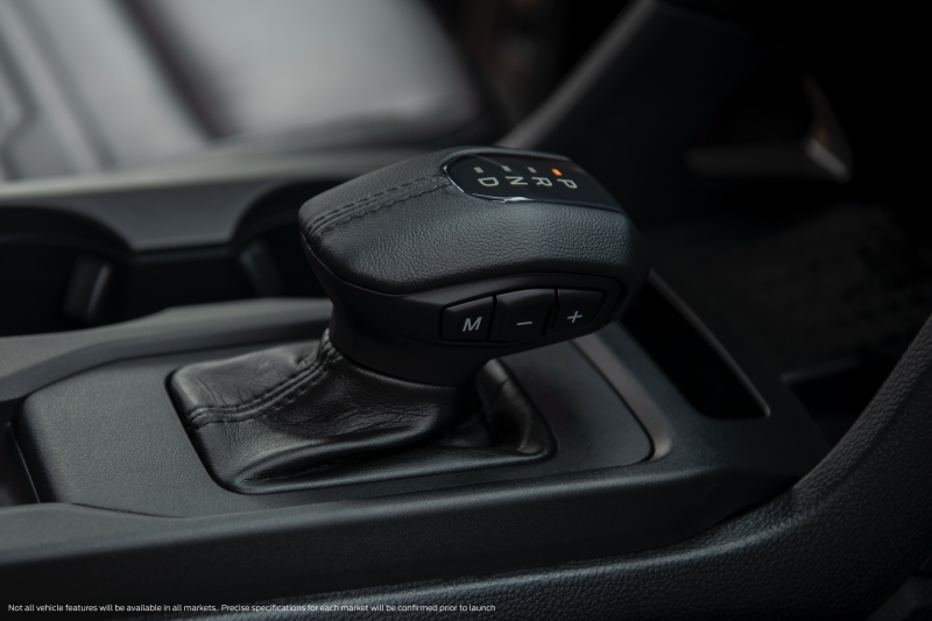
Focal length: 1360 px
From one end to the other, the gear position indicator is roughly 52 millimetres.
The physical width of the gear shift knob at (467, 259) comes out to 70 millimetres.
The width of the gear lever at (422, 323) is 104 millimetres.
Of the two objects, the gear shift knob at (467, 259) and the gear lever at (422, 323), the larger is the gear lever.
